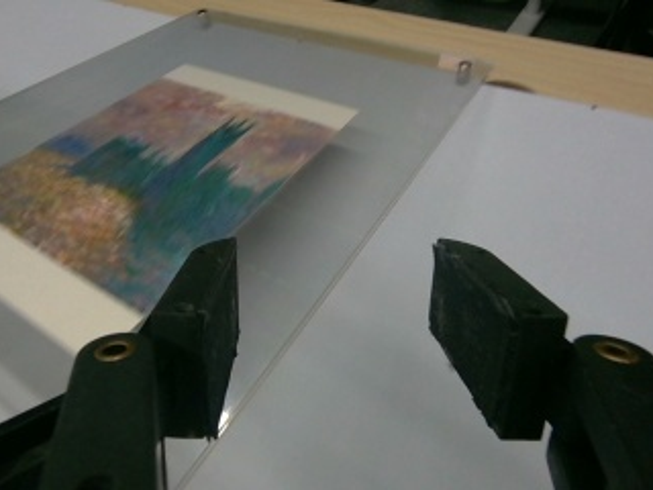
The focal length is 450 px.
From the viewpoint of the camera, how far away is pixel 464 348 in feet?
0.288

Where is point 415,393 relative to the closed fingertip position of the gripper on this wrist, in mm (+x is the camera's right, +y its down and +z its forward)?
(34, 53, 69)

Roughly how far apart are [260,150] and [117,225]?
0.077 metres

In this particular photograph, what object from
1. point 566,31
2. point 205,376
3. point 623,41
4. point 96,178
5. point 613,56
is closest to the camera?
point 205,376

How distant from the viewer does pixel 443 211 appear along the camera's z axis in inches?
9.12

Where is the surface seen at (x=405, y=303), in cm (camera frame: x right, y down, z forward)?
(3.5, 2.7, 20.5)

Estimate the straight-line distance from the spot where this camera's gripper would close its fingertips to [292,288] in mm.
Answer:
103

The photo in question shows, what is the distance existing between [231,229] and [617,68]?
29.7 centimetres

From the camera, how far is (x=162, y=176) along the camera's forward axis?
203mm

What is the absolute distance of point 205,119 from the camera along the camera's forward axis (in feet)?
0.782

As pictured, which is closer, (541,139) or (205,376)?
(205,376)

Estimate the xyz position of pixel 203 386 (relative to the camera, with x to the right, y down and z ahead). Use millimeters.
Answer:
(-20, 23, 71)

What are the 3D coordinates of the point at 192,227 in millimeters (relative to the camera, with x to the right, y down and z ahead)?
(-55, -7, 180)

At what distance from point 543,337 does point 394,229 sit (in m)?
0.159

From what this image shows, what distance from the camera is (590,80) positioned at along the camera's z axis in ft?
1.020

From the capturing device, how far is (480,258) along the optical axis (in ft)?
0.299

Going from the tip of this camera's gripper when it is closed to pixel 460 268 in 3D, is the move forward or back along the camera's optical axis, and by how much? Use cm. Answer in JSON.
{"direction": "back", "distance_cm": 2.4}

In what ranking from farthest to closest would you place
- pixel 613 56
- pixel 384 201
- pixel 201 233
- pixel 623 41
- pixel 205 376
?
pixel 623 41 > pixel 613 56 > pixel 384 201 > pixel 201 233 > pixel 205 376

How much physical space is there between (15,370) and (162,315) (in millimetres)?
182

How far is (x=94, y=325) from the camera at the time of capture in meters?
0.150

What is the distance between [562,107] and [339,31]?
195mm

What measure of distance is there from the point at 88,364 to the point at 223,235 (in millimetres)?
118

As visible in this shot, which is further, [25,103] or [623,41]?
[623,41]

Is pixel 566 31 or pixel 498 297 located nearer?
pixel 498 297

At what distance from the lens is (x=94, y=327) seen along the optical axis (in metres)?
0.150

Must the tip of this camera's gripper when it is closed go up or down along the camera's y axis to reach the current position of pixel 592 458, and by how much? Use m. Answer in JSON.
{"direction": "down", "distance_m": 0.024}

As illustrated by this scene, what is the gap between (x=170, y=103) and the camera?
25.3 cm
